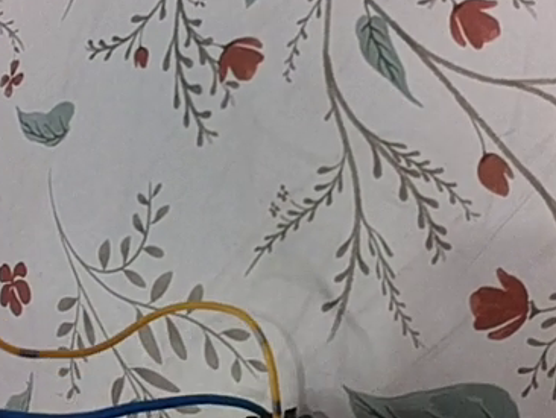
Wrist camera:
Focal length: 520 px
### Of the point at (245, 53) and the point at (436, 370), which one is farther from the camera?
The point at (245, 53).

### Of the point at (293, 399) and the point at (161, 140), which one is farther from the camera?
The point at (161, 140).

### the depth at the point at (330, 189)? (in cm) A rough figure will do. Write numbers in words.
Ten centimetres.

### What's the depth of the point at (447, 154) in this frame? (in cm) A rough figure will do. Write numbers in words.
Nine centimetres.

